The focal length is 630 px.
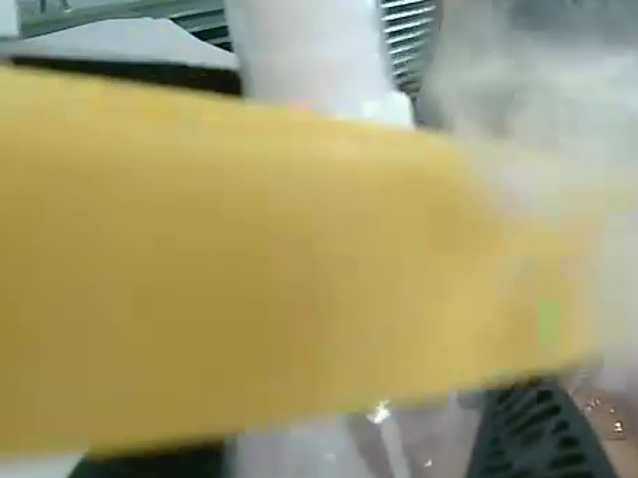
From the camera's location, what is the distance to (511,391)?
10.0 centimetres

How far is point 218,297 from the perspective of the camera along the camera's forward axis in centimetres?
6.2

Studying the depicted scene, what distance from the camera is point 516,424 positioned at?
0.095 m

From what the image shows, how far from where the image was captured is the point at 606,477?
84 millimetres

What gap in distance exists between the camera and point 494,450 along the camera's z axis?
3.57 inches

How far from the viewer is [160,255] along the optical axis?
0.059 meters

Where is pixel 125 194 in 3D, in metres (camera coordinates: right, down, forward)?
(-0.017, -0.004, 0.057)

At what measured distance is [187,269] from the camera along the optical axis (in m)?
0.060

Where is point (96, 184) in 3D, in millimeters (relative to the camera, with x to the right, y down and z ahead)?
(-19, -5, 56)

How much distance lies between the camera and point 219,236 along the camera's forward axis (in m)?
0.062

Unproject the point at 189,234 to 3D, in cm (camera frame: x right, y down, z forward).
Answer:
(-1.2, 0.0, 6.0)

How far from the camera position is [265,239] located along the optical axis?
64mm
